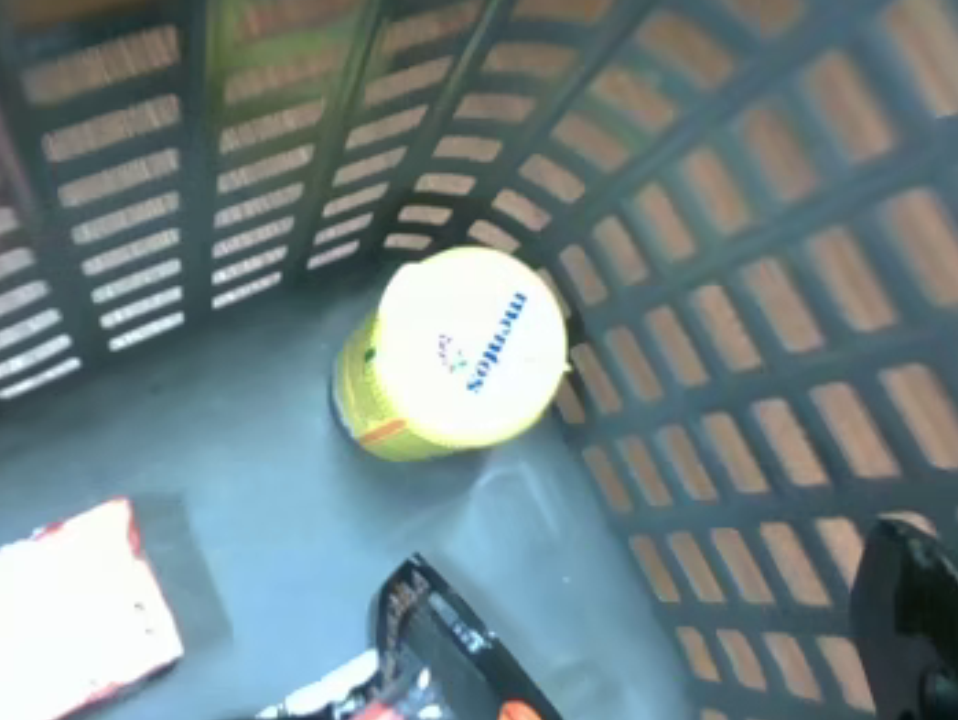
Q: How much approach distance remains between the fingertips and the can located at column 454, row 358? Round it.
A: about 14 cm
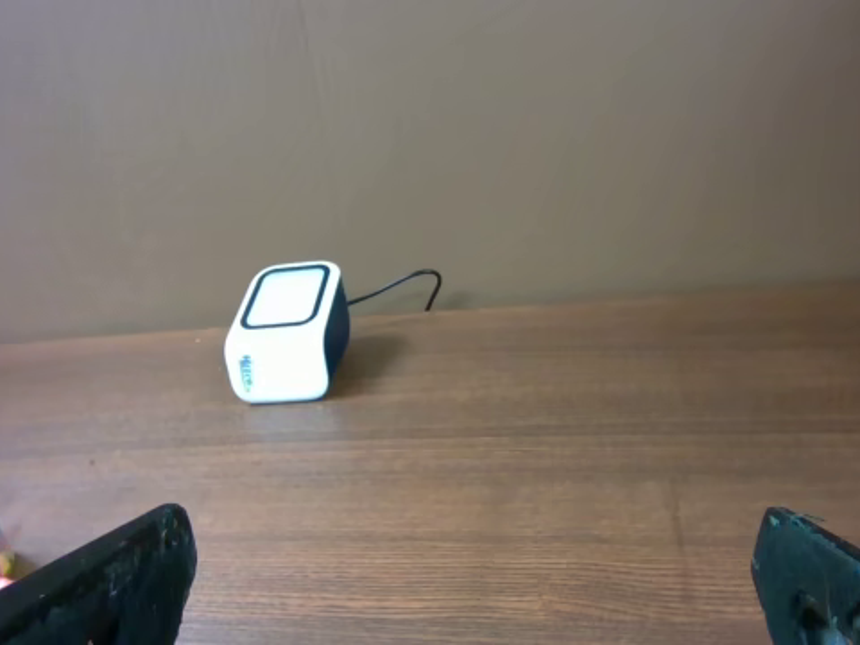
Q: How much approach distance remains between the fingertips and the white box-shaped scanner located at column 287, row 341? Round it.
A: about 36 cm
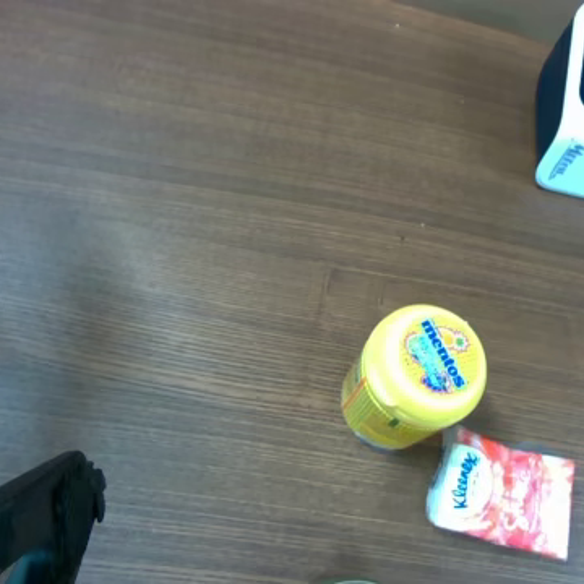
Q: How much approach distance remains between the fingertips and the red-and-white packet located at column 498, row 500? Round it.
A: about 13 cm
